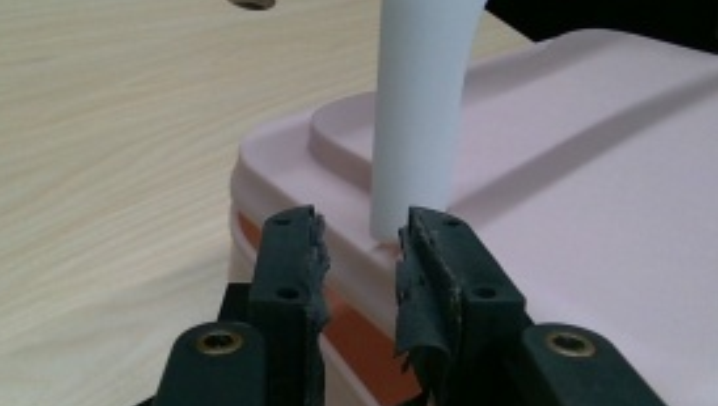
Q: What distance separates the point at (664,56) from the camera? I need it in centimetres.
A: Roughly 23.5 cm from the viewpoint.
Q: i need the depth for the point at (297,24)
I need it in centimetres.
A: 54.1 cm from the camera.
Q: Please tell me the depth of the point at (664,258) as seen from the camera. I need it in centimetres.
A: It's about 12.6 cm away.
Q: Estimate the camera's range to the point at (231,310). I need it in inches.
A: The depth is 3.4 in.
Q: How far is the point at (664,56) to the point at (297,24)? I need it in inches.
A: Approximately 14.6 in.
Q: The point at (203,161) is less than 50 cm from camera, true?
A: yes
